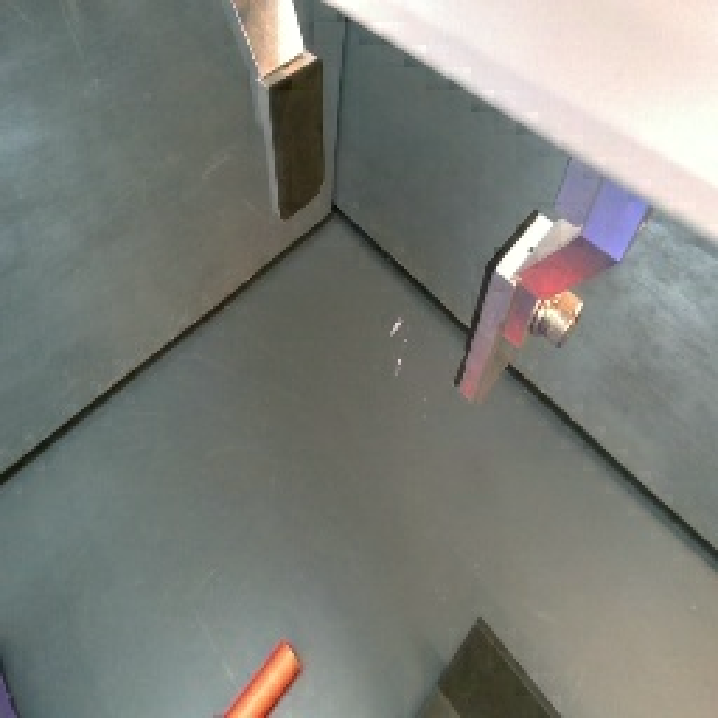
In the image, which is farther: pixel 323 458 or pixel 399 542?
pixel 323 458

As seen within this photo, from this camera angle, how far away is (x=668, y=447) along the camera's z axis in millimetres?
296

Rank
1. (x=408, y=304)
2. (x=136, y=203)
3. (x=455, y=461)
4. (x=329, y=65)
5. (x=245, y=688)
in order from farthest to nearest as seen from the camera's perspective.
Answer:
(x=329, y=65) → (x=408, y=304) → (x=136, y=203) → (x=455, y=461) → (x=245, y=688)

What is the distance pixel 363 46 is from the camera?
419mm

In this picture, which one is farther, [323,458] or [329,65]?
[329,65]

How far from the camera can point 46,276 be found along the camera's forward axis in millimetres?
311

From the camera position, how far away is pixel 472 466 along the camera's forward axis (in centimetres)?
31.6

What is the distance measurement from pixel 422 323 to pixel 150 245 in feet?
0.74

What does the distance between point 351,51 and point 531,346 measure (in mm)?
271

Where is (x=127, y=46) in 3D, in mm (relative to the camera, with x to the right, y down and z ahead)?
(-168, -178, 327)

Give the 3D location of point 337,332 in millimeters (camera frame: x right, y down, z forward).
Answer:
(-11, -19, 372)

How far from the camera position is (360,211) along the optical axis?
0.42 m

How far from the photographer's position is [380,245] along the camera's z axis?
414 mm

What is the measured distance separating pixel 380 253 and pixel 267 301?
11.1 centimetres

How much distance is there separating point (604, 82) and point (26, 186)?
36.2 cm

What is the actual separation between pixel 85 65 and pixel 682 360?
44.5 centimetres

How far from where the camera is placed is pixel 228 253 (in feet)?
1.24

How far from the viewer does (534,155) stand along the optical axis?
0.34 meters

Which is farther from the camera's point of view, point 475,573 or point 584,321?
point 584,321

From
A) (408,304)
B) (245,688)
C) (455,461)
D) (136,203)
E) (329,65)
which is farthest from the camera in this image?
(329,65)

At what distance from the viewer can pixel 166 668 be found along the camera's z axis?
254 millimetres

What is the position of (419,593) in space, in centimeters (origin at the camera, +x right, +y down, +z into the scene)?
(4.3, 10.9, 27.6)

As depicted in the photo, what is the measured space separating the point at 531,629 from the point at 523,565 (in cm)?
3.0
